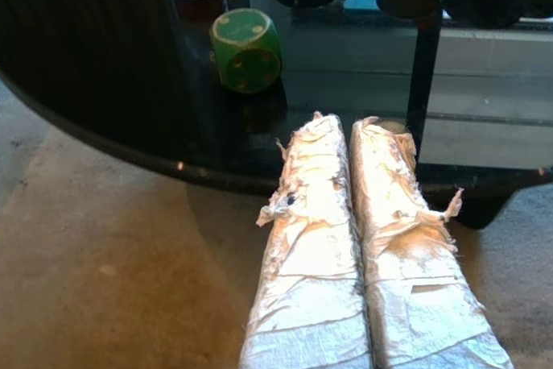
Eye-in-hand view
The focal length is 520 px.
<question>With axes x forward, y left, z up, give the vector in metres that goes from the camera to the green die.</question>
<answer>(0.399, 0.042, 0.091)</answer>
